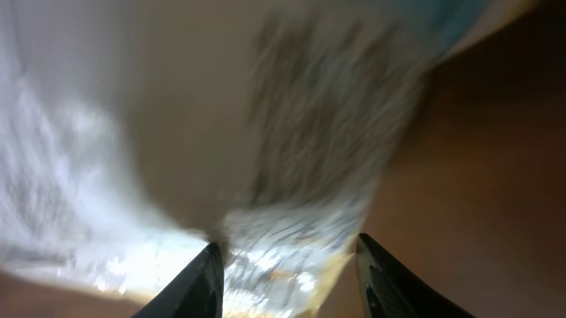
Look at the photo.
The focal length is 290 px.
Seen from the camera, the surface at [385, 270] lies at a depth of 6.9 centimeters.
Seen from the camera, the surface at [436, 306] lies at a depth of 5.5 centimeters.
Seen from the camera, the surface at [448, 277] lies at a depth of 15.5 centimeters.
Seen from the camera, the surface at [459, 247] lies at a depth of 13.9 centimeters.
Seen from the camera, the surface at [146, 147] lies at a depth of 10.3 centimeters.
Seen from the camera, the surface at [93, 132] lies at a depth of 10.0 centimeters.
